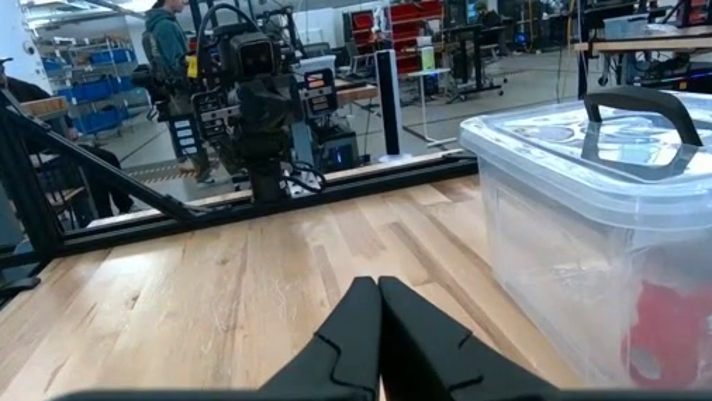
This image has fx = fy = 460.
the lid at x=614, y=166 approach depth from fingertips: 157mm
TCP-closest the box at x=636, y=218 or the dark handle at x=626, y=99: The box
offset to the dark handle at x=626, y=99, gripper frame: Right 193mm / up 28mm / forward 232mm
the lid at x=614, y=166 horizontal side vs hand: Right
